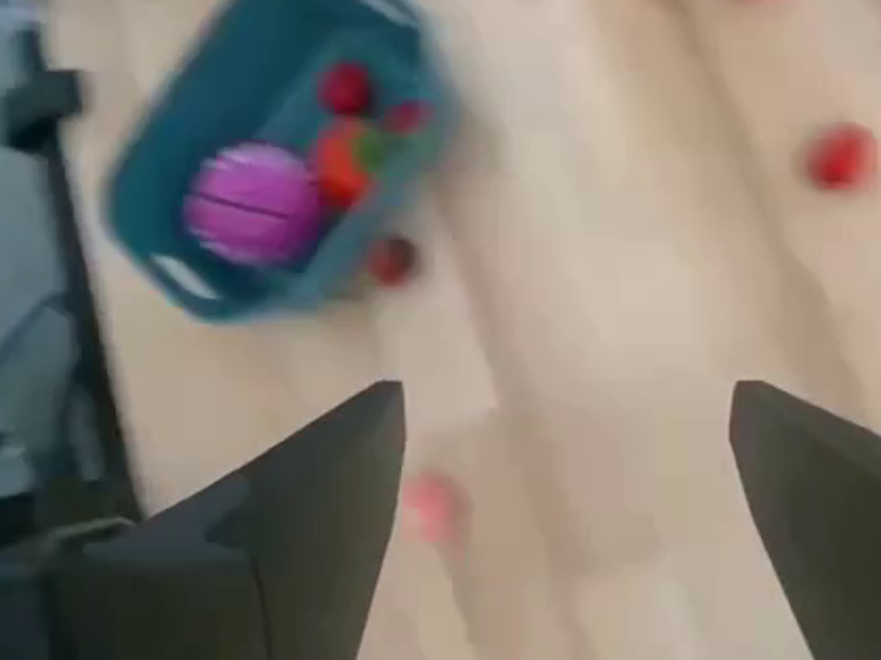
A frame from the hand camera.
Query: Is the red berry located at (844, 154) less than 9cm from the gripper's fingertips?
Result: No
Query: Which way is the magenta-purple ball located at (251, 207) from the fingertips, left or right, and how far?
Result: Left 12.6cm
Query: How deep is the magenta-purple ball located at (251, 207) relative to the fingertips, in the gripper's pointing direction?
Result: Roughly 19.3cm
